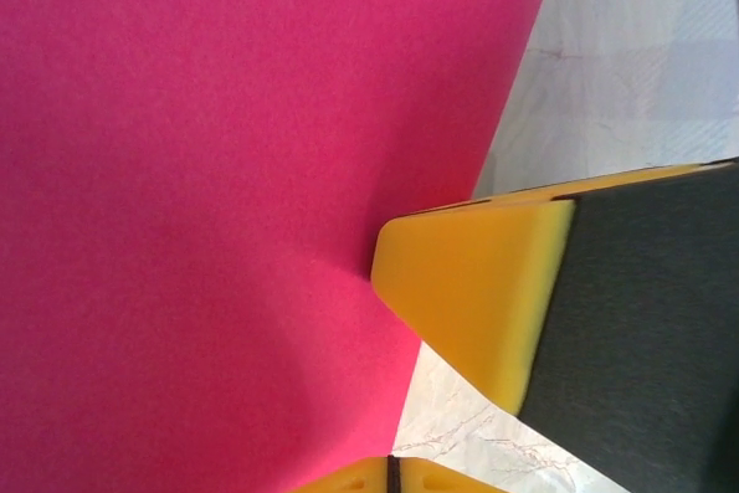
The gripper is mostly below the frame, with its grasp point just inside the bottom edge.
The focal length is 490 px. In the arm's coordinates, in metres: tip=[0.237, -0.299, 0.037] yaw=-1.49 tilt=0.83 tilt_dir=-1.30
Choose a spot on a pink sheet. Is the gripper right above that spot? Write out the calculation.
Pink sheet: at (208, 158)
Going straight down, the gripper lands at: (328, 444)
Offset right in the image: about -0.020 m
Offset up in the image: about 0.060 m
Image right, in the arm's axes = (cos(yaw), sin(yaw)) = (cos(-1.49), sin(-1.49)) = (0.081, -0.997)
Image up, in the arm's axes = (-sin(yaw), cos(yaw)) = (0.997, 0.081)
Move = offset right * image right + offset up * image up = -0.020 * (0.081, -0.997) + 0.060 * (0.997, 0.081) = (0.058, 0.025) m
Goal = tip + move = (0.237, -0.299) + (0.058, 0.025) = (0.295, -0.274) m
Length of the move = sqrt(0.058^2 + 0.025^2) = 0.063 m
Lined up (within 0.02 m)? 0.063 >= 0.02, so no
